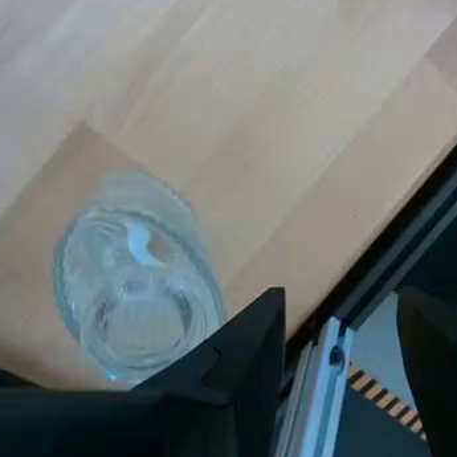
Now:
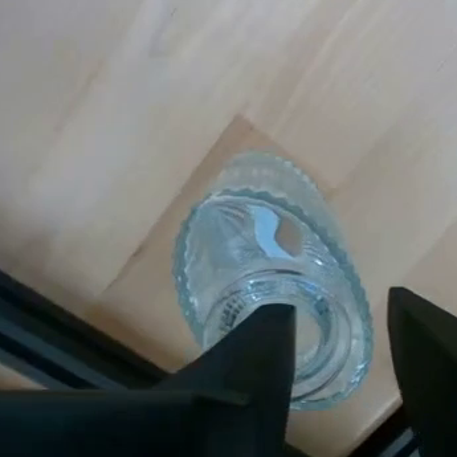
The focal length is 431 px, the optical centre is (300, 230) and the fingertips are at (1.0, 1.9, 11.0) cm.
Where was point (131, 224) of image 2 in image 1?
out of view
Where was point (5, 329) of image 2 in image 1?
out of view
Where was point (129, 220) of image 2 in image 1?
out of view
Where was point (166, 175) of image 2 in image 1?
[5, 178]
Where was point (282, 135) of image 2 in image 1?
[126, 142]
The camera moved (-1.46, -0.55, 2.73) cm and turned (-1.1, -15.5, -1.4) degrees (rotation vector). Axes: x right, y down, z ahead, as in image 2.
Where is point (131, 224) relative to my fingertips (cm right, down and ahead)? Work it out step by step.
Match in image 1: out of view, so can't triangulate
Estimated depth ≈ 17.1 cm
Right of the camera = (x - centre x) * depth / focal length = (131 - 300) * 17.1 / 431 = -6.7 cm
Down from the camera = (y - centre y) * depth / focal length = (224 - 230) * 17.1 / 431 = -0.2 cm
Offset = (right, down, depth) - fingertips = (-6.7, -0.2, 17.1) - (1.0, 1.9, 11.0) = (-7.7, -2.1, 6.1) cm
Would closing now pinch that exact spot? no
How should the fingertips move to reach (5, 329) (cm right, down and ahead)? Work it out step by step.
Match in image 1: out of view, so can't triangulate
Estimated depth ≈ 16.1 cm
Right of the camera ≈ -11.2 cm
Down from the camera ≈ 3.8 cm
Offset = (right, down, depth) - fingertips = (-11.2, 3.8, 16.1) - (1.0, 1.9, 11.0) = (-12.2, 1.9, 5.1) cm
Would closing now pinch that exact spot? no
